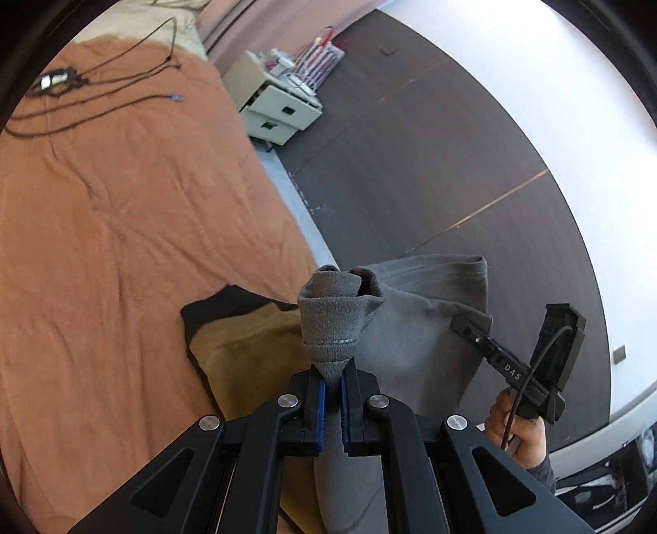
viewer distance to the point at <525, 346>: 90.5 cm
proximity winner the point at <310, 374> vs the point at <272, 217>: The point at <310, 374>
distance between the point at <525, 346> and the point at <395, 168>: 106.9 cm
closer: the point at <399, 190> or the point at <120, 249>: The point at <120, 249>
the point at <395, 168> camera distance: 106.9 cm
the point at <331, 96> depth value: 112.8 cm
